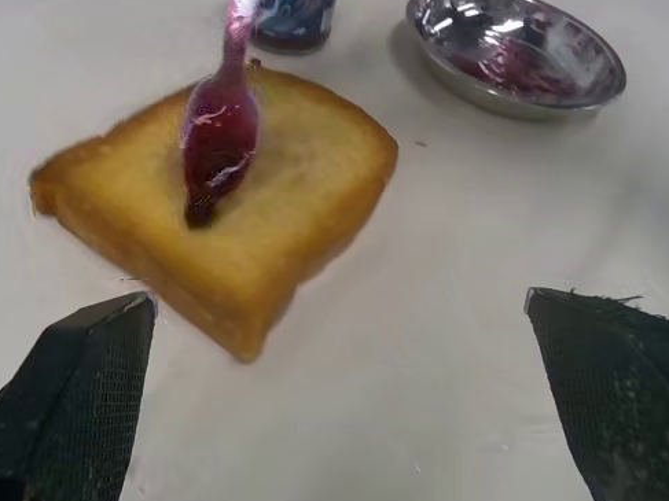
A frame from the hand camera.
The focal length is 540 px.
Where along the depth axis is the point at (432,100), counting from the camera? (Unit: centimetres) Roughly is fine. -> about 32 cm
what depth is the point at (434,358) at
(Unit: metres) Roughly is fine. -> about 0.21 m
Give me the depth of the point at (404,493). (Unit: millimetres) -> about 170 mm
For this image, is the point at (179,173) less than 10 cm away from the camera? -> no
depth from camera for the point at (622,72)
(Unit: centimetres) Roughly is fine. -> about 34 cm
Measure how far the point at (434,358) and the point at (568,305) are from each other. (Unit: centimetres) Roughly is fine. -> about 12 cm
